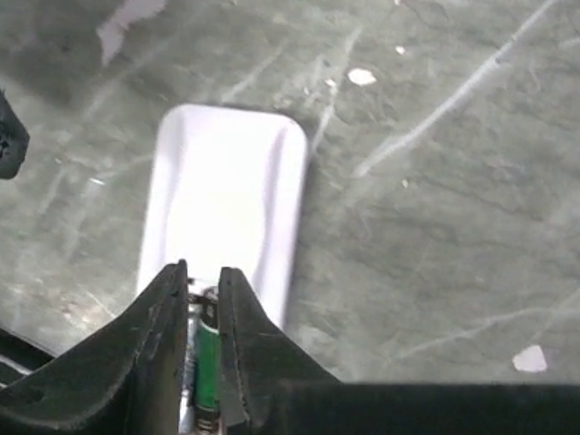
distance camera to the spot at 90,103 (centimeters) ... 22.1
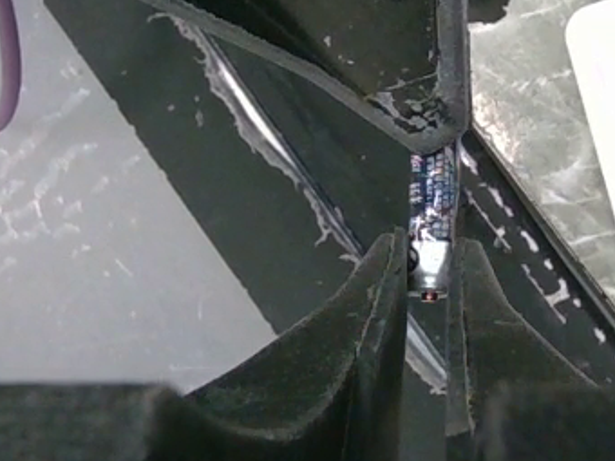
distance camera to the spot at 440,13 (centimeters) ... 11.9
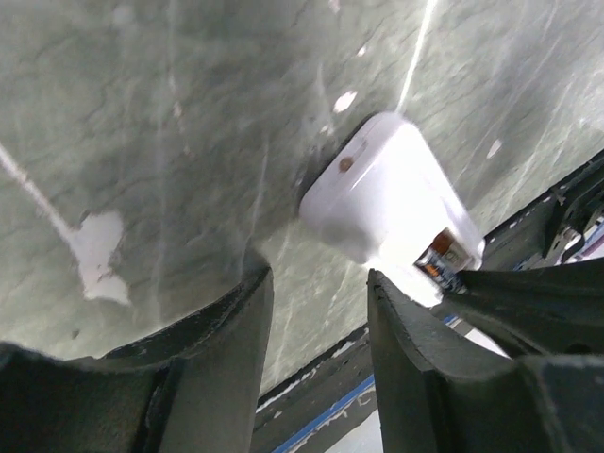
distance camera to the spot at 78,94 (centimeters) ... 8.8
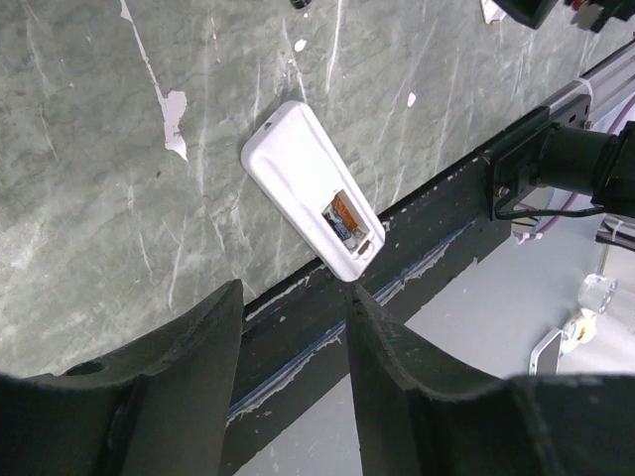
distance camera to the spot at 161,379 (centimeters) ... 6.7
